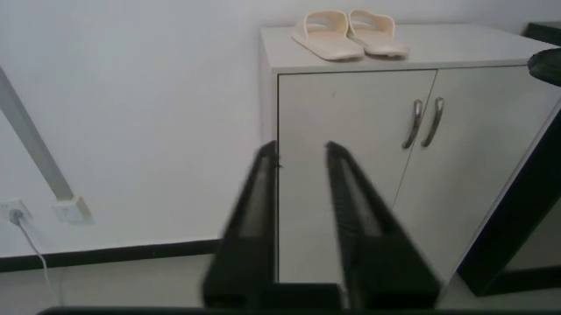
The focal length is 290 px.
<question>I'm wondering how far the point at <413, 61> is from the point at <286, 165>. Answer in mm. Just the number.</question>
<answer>275</answer>
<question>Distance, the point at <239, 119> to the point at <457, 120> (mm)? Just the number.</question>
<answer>522</answer>
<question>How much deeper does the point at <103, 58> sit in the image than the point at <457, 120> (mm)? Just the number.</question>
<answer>133</answer>
